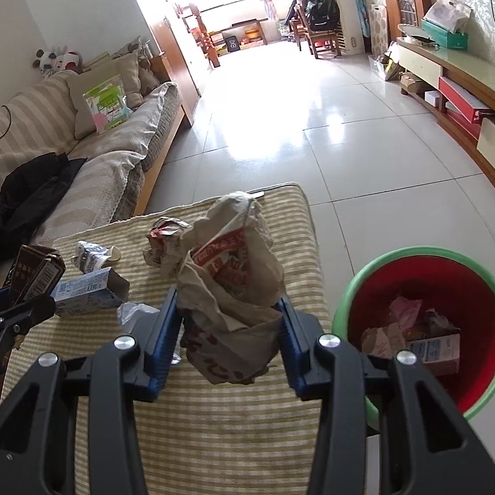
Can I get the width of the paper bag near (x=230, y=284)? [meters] 0.042
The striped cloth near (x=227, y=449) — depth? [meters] 0.185
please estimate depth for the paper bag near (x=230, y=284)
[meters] 0.100
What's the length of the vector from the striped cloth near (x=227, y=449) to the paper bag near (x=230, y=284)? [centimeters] 20.9
